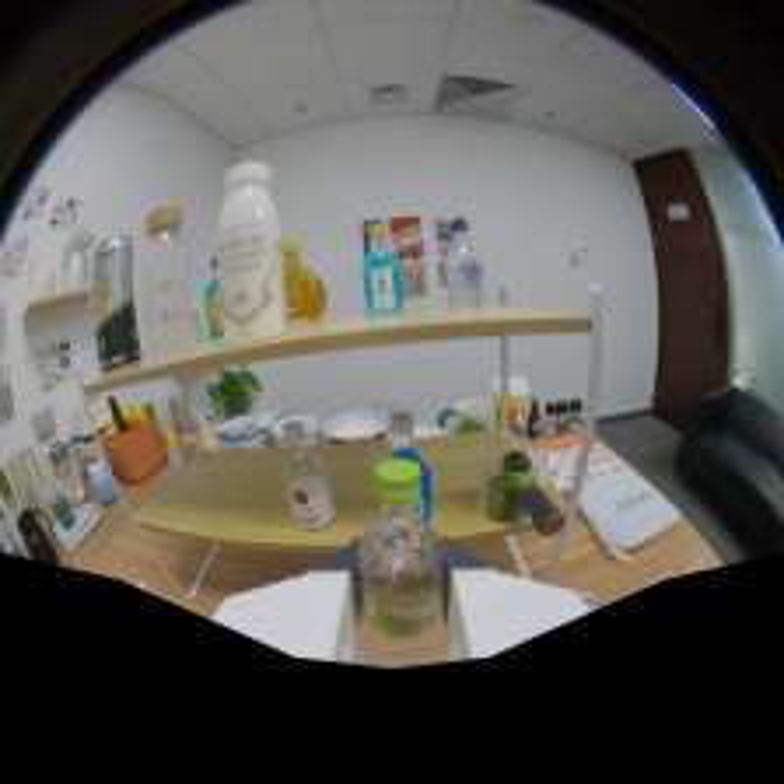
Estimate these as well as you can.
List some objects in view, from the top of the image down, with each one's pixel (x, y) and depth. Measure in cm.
- white bottle: [250, 271], 18.2 cm
- blue bottle: [383, 274], 28.1 cm
- clear glass bottle: [467, 288], 28.2 cm
- clear glass bottle: [306, 299], 29.7 cm
- clear glass bottle: [215, 323], 29.9 cm
- clear glass bottle: [169, 334], 20.1 cm
- green potted plant: [232, 393], 135.4 cm
- blue bottle: [400, 425], 23.0 cm
- white bowl: [355, 425], 69.9 cm
- white bowl: [313, 425], 67.2 cm
- clear glass bottle: [187, 428], 66.2 cm
- white bowl: [246, 432], 62.8 cm
- clear glass bottle: [306, 481], 23.4 cm

